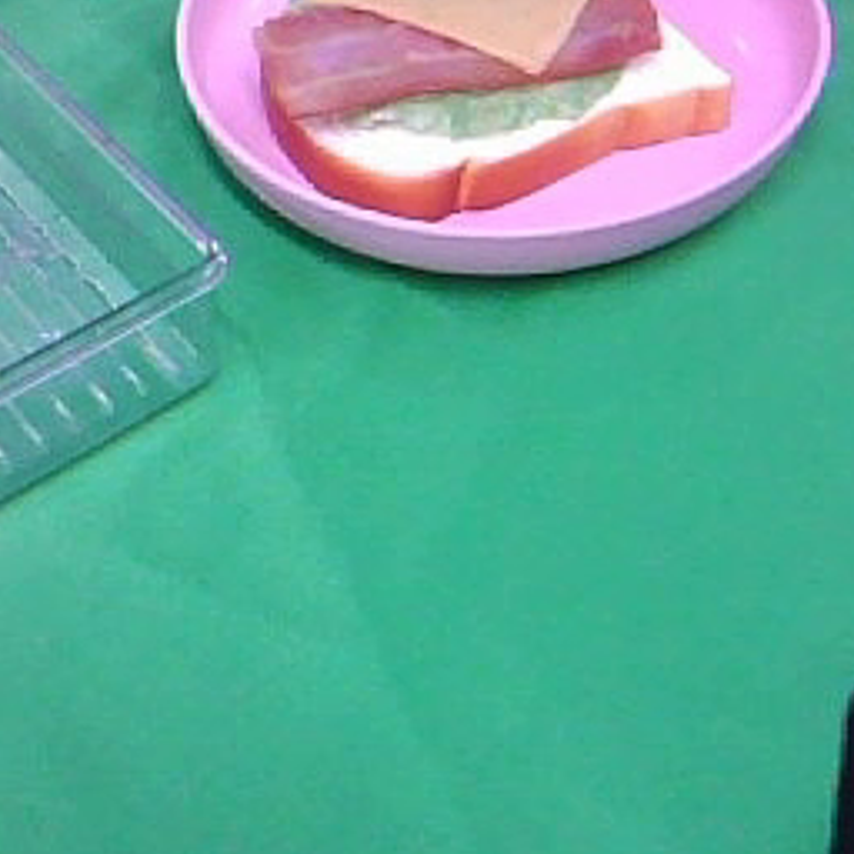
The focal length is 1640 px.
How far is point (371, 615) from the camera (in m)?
0.421
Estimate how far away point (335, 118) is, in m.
0.510
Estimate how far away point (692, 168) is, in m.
0.523
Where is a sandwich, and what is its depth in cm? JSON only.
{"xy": [482, 51], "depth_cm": 51.7}
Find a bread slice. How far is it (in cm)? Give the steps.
Location: (371, 165)
Endpoints: (303, 168), (729, 85)
Span in the image = sqrt((729 - 303)^2 + (168 - 85)^2) = 434 px
Actual span ≈ 13.8 cm
Depth = focal length * actual span / span in the image = 1640 * 13.8 / 434 = 52.1 cm
